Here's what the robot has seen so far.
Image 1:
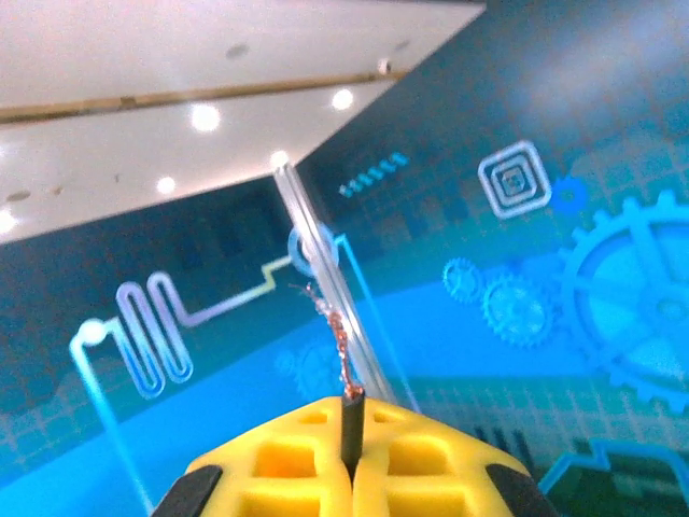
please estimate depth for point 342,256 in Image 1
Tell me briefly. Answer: Maybe 942 millimeters.
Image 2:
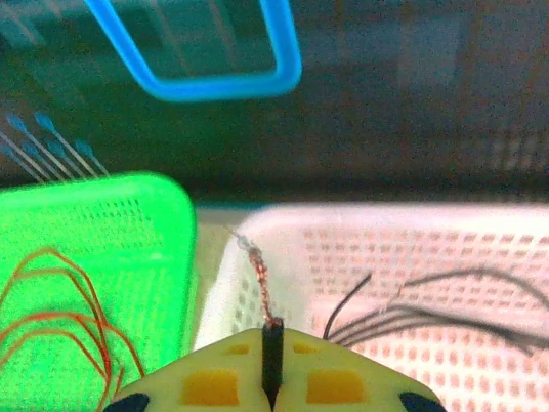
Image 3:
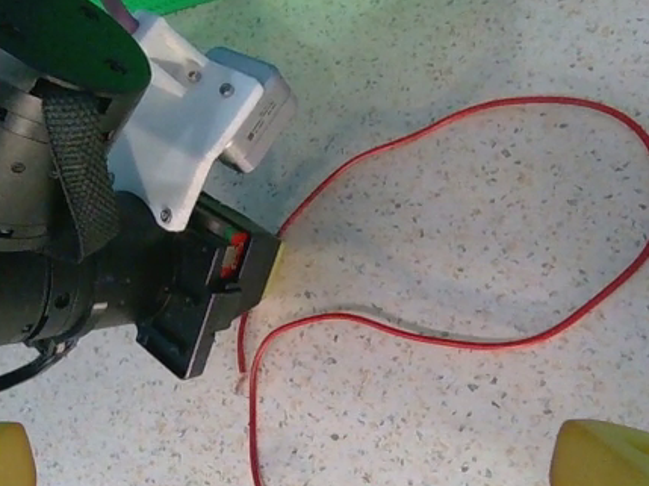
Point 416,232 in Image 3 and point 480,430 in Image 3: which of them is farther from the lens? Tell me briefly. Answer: Point 416,232 in Image 3 lies farther out.
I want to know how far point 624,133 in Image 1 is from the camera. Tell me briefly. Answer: It's roughly 484 millimeters from the lens.
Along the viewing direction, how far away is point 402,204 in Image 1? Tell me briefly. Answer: I'd estimate 769 millimeters.
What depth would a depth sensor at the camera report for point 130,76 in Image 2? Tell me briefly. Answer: About 304 millimeters from the camera.
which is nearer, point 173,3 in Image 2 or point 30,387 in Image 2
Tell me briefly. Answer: Going with point 173,3 in Image 2.
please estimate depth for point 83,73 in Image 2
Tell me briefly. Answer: I'd estimate 310 millimeters.
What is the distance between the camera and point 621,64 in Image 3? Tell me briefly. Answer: Approximately 284 millimeters.
